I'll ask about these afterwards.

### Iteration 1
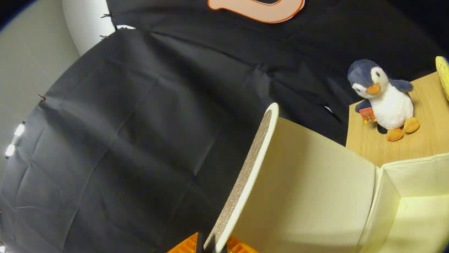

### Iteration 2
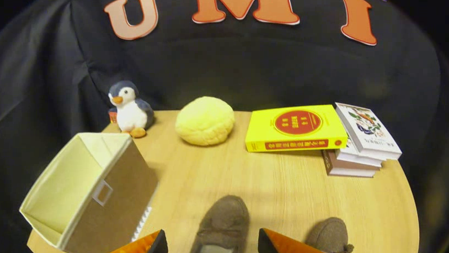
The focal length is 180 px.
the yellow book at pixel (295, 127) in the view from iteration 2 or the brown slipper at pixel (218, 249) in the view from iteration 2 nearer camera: brown slipper
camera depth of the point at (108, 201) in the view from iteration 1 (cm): 51.8
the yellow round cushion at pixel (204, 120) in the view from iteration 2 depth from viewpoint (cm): 46.1
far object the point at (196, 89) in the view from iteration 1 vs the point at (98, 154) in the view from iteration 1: point at (196, 89) in the view from iteration 1
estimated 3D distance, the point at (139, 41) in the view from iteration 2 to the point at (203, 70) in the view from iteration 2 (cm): 33.8
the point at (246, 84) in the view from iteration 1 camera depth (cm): 80.4
